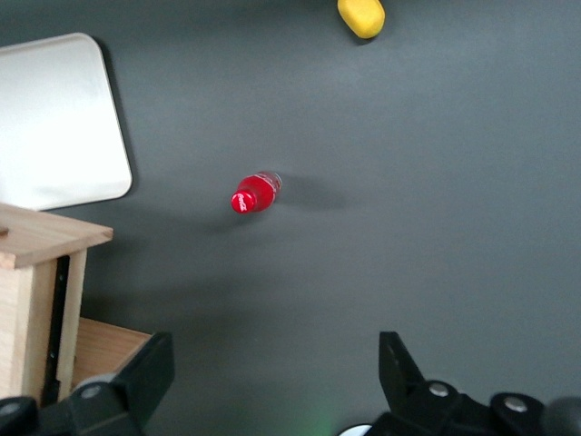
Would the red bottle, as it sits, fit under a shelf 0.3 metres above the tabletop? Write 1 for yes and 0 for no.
1
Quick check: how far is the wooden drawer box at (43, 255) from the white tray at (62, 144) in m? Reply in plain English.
Approximately 0.338 metres.
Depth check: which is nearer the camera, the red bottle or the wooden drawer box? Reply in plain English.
The wooden drawer box is in front.
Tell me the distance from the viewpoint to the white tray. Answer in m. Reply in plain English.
Close to 0.602 metres.
